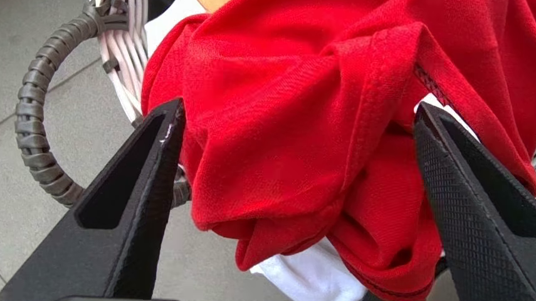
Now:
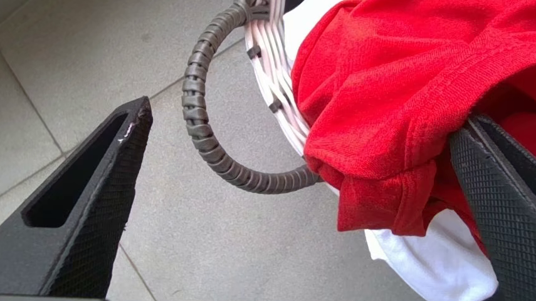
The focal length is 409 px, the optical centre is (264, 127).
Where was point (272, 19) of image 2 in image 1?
[132, 28]
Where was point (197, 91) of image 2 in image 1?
[32, 115]
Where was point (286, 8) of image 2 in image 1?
[148, 16]
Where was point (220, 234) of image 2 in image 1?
hidden
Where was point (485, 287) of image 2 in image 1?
[354, 291]
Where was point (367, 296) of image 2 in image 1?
[268, 295]
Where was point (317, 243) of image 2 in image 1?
[216, 248]
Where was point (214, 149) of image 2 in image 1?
[58, 179]
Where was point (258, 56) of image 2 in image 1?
[116, 69]
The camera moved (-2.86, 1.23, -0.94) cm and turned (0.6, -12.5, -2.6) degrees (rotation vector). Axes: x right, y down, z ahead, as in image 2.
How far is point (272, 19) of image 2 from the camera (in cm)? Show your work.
Match in image 1: (132, 28)
Lens distortion: small
Without the rotation = (132, 28) rotated by (-0.6, 12.5, 2.6) degrees = (230, 33)
Disparity in x = 230 − 272 = -42 px
Pixels from centre = 230 − 264 = -34 px
Depth = (focal length × move right − pixels from centre × move ahead) / disparity = (409 × (-2.86) − (-34) × (-0.94)) / (-42) = (-1169.74 − 31.96) / (-42) = -1201.7 / (-42) = 28.6 cm
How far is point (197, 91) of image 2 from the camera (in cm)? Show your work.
Match in image 1: (32, 115)
Lens distortion: small
Without the rotation = (32, 115) rotated by (-0.6, 12.5, 2.6) degrees = (139, 113)
Disparity in x = 139 − 197 = -58 px
Pixels from centre = 139 − 264 = -125 px
Depth = (focal length × move right − pixels from centre × move ahead) / disparity = (409 × (-2.86) − (-125) × (-0.94)) / (-58) = (-1169.74 − 117.5) / (-58) = -1287.24 / (-58) = 22.2 cm
